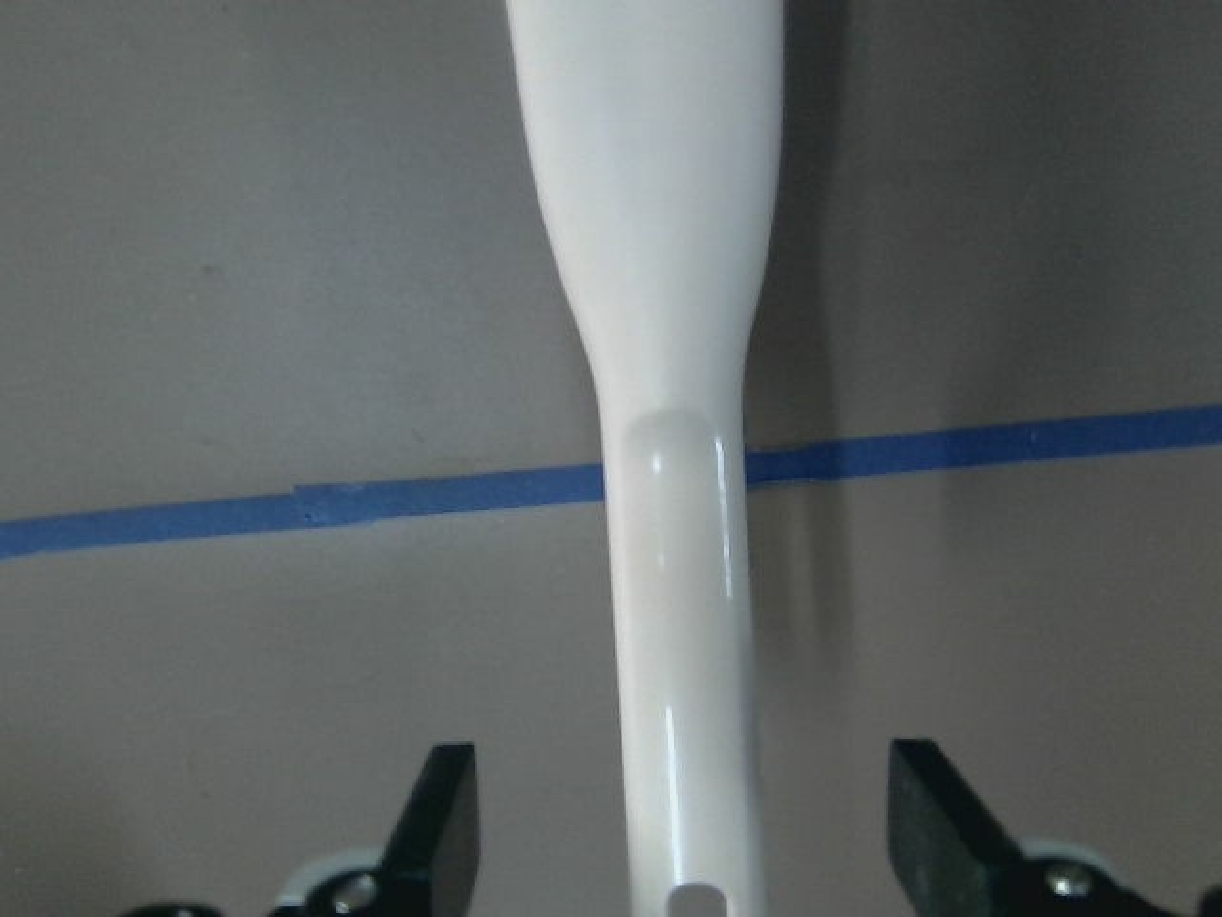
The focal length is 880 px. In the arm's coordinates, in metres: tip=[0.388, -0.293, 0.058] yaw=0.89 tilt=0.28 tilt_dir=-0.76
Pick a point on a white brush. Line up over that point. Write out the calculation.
White brush: at (652, 96)
Spot straight below the gripper: (682, 784)
Gap right in the image ~ -0.005 m
Gap up in the image ~ 0.116 m
Image right, in the arm's axes = (cos(yaw), sin(yaw)) = (cos(0.89), sin(0.89)) = (0.629, 0.777)
Image up, in the arm's axes = (-sin(yaw), cos(yaw)) = (-0.777, 0.629)
Move = gap right * image right + gap up * image up = -0.005 * (0.629, 0.777) + 0.116 * (-0.777, 0.629) = (-0.093, 0.069) m
Goal = tip + move = (0.388, -0.293) + (-0.093, 0.069) = (0.295, -0.224) m
Length of the move = sqrt((-0.093)**2 + 0.069**2) = 0.116 m
Lined up before moving (within 0.02 m)? 0.116 >= 0.02, so no
